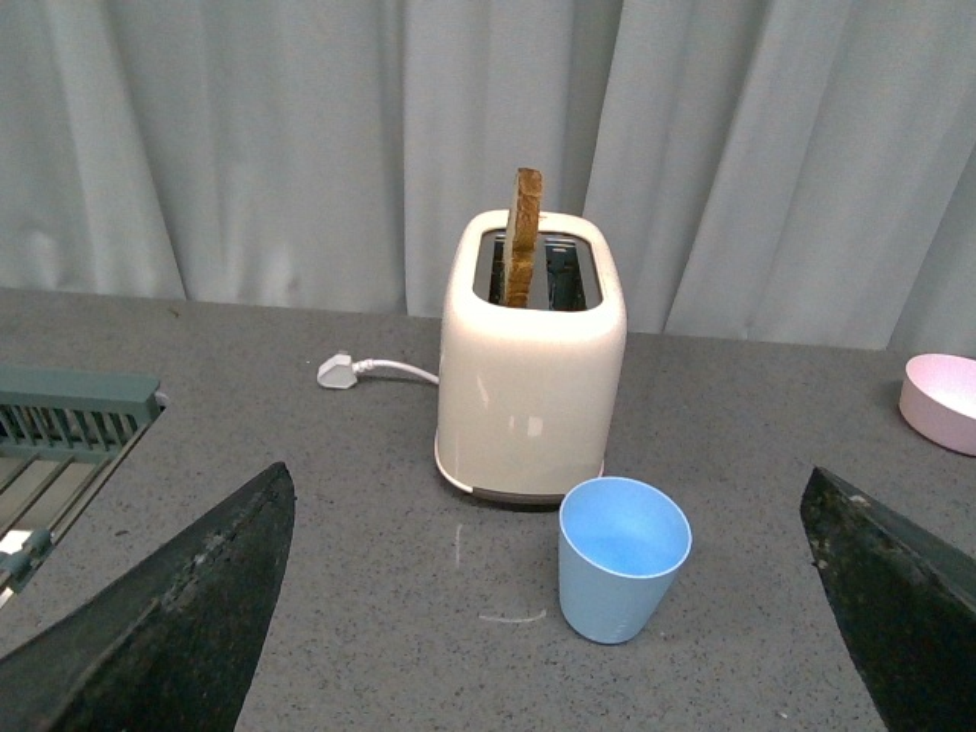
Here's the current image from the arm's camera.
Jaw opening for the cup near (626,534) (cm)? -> Approx. 7.4 cm
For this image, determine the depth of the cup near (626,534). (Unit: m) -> Approx. 0.409 m
